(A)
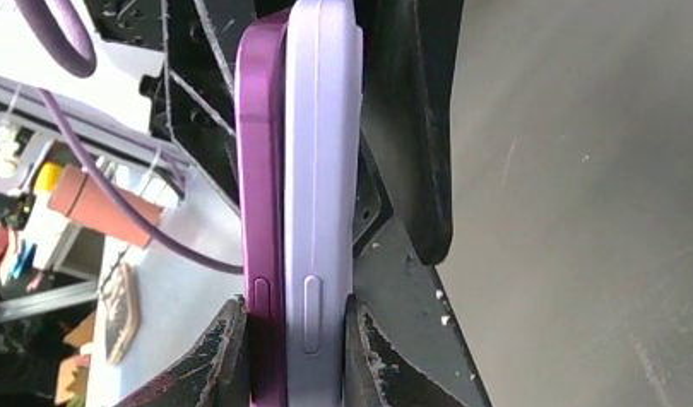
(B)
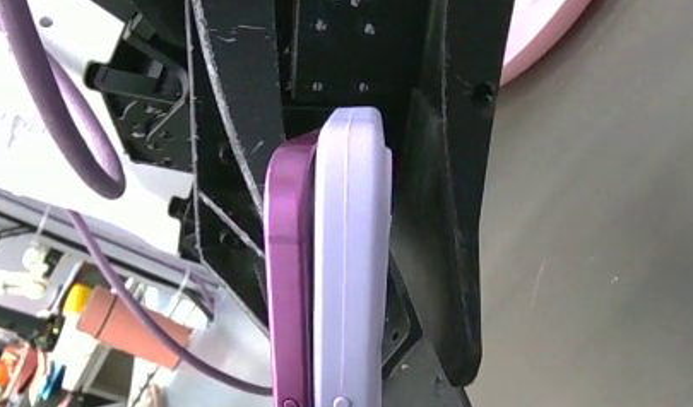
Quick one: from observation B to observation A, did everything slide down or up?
Up.
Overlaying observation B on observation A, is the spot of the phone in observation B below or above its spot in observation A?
Below.
